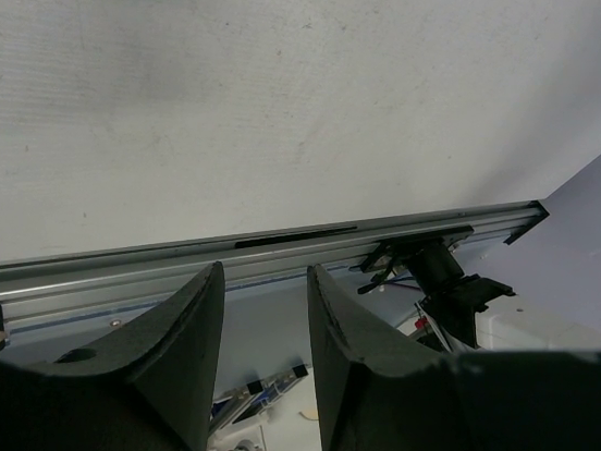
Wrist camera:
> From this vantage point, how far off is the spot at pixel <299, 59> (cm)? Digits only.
24.3
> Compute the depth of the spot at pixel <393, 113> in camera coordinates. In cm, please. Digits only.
32.8
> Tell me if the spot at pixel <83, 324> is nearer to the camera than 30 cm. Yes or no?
no
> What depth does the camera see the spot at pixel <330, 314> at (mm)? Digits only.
97
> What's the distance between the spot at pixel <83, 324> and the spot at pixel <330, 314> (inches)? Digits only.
14.2
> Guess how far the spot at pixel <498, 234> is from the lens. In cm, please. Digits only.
77.9
